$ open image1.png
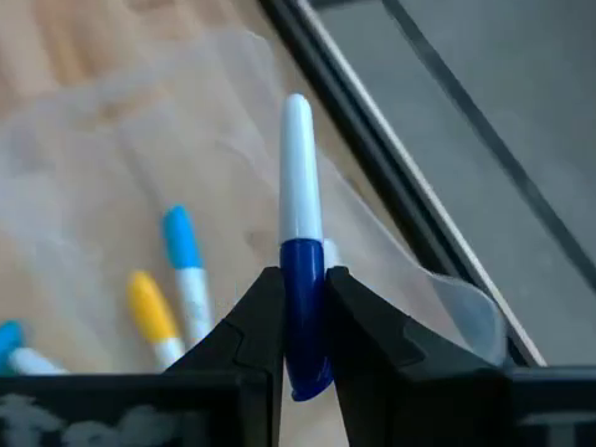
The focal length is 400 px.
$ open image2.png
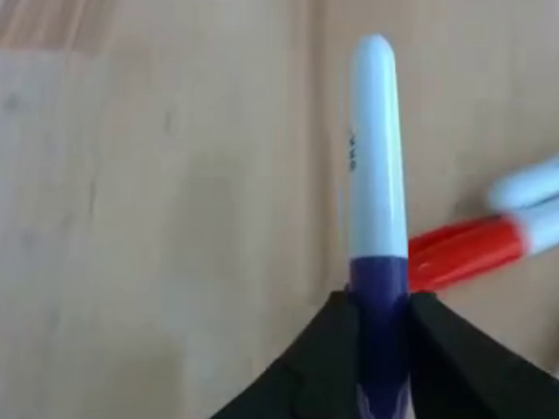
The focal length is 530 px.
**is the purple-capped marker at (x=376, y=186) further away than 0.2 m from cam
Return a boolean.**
false

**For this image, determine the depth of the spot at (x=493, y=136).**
approx. 0.147 m

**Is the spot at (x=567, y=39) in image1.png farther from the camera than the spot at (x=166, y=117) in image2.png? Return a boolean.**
true

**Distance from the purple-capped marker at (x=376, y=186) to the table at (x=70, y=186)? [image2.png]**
approx. 0.080 m

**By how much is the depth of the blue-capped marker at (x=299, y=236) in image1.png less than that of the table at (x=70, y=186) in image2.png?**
0.038 m

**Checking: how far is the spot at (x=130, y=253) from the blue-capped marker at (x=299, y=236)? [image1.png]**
approx. 0.152 m

